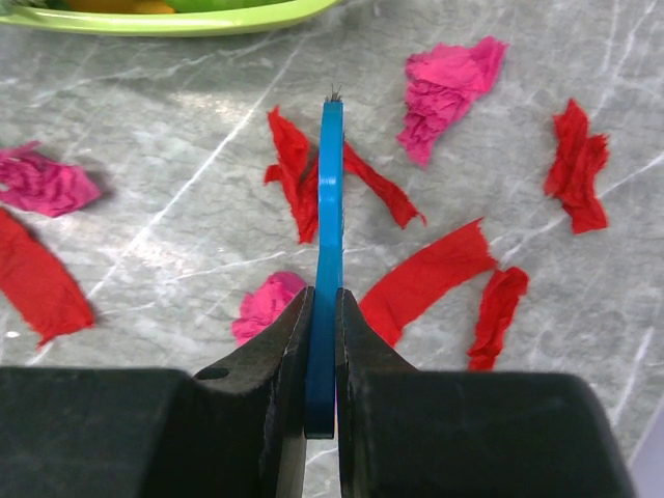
- From this vantage point, how far off is pixel 323,86?
A) 29 centimetres
B) 20 centimetres
- A)
- From this vantage point, how far off is pixel 201,122?
A) 29 centimetres
B) 52 centimetres
- A)
- From this vantage point, how far off is pixel 238,118?
A) 29 centimetres
B) 15 centimetres
- A)
- From this vantage point, how far off is pixel 283,343?
A) 9 centimetres
B) 18 centimetres
- A)
- From this vantage point, how far off is pixel 472,256?
A) 17 centimetres
B) 9 centimetres
C) 31 centimetres
- C)
- From this vantage point, how far off is pixel 358,183?
A) 50 centimetres
B) 30 centimetres
- B)
- Along the viewing direction, how far away is pixel 497,26?
A) 29 centimetres
B) 18 centimetres
C) 73 centimetres
D) 46 centimetres
- A)
